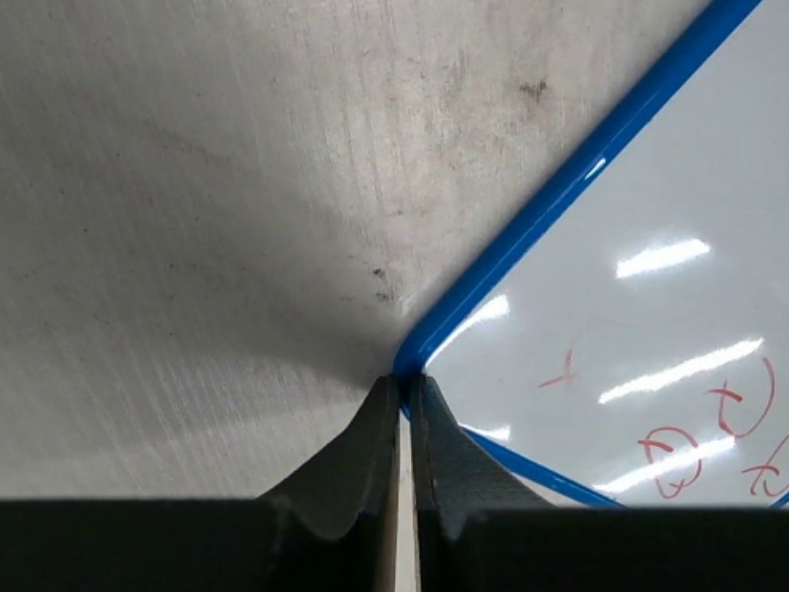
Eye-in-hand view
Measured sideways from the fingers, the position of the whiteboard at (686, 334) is 8.2 centimetres right.
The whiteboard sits 17.3 centimetres from the camera.
